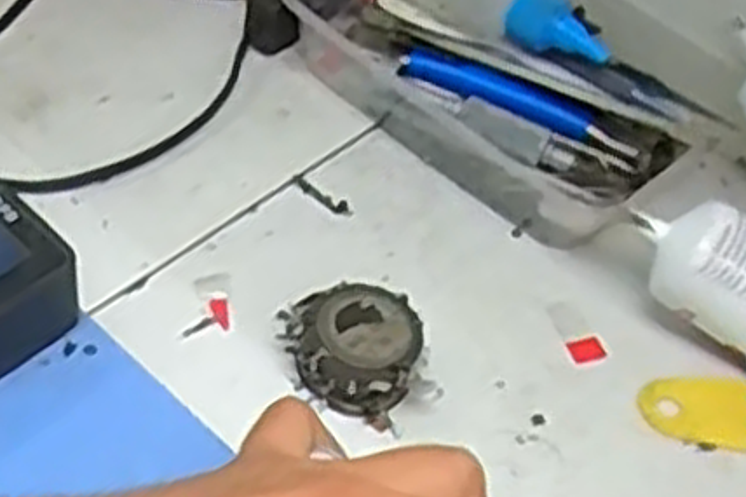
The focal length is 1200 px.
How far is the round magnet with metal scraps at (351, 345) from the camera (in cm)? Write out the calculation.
Edge pixels: (281, 339), (424, 339)
Actual span ≈ 4.7 cm
Apparent span = 424 - 281 = 143 px
Depth = focal length * actual span / apparent span = 1200 * 4.7 / 143 = 39.4 cm
